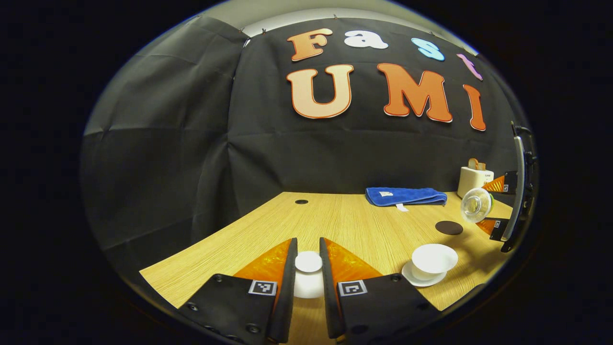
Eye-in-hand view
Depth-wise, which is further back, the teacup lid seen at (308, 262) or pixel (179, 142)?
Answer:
Of the two, the teacup lid seen at (308, 262) and pixel (179, 142), the farther is pixel (179, 142).
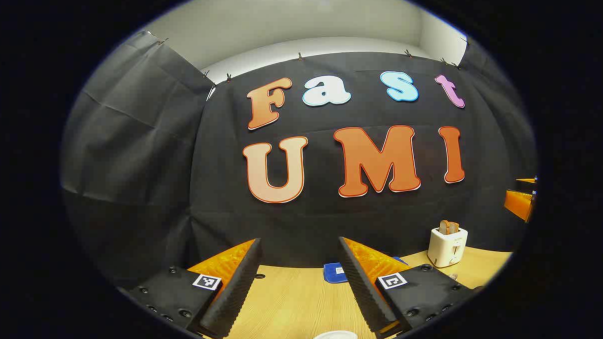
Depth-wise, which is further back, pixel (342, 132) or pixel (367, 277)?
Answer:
Of the two, pixel (342, 132) and pixel (367, 277), the farther is pixel (342, 132).
